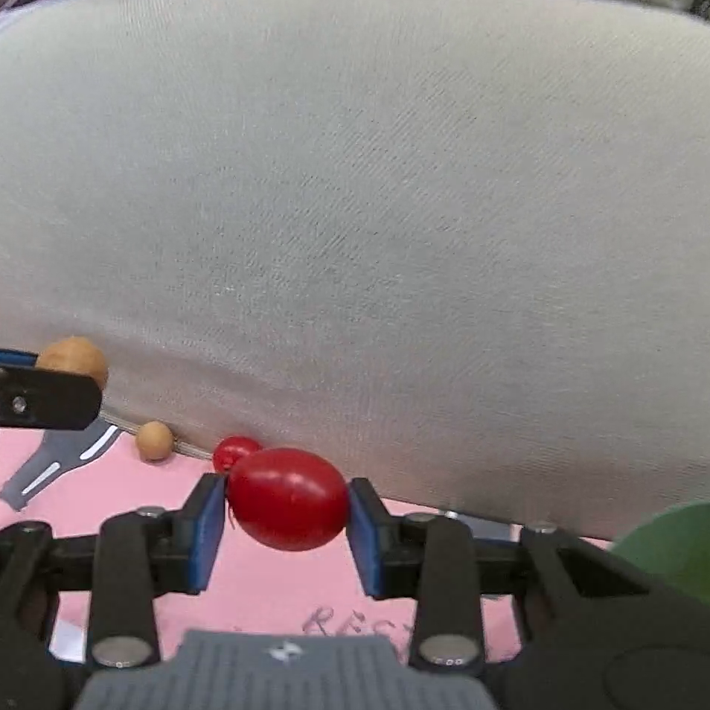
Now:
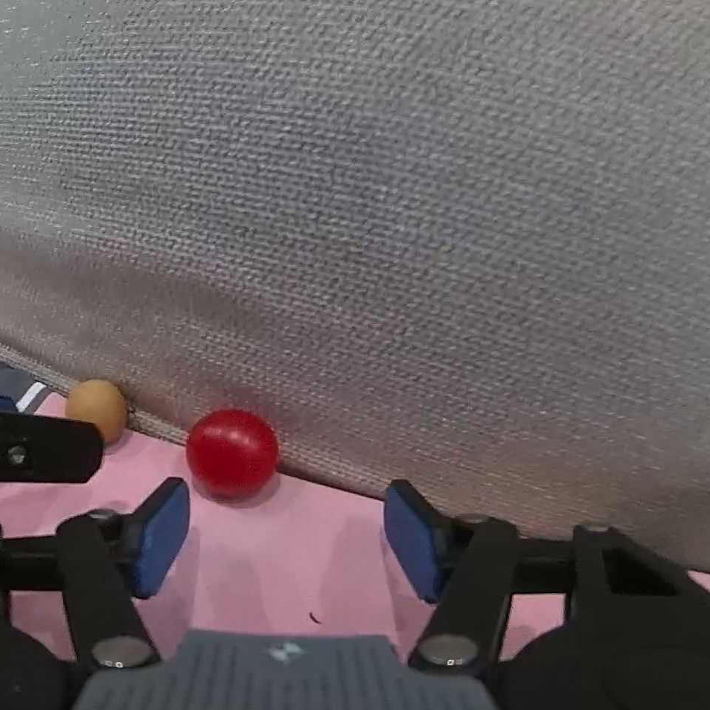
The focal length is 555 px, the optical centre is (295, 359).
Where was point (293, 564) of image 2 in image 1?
hidden
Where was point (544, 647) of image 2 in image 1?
on the gripper
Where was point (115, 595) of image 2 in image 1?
on the gripper
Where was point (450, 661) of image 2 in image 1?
on the gripper
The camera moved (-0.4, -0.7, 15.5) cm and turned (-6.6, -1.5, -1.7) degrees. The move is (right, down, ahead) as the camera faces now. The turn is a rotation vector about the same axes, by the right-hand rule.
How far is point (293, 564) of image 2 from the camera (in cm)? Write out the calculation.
Match in image 1: hidden, so can't triangulate
Depth by eye: about 15.5 cm
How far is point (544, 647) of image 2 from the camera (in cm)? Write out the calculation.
Match in image 1: it moves with the camera, so can't triangulate
Depth by eye: about 5.6 cm
